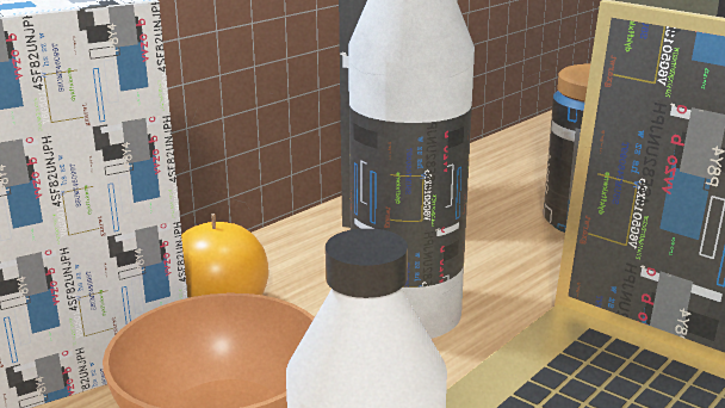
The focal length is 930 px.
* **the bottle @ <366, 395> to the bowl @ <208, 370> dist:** 24.8 cm.
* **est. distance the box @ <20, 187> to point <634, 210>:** 35.6 cm.
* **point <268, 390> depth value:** 54.6 cm.
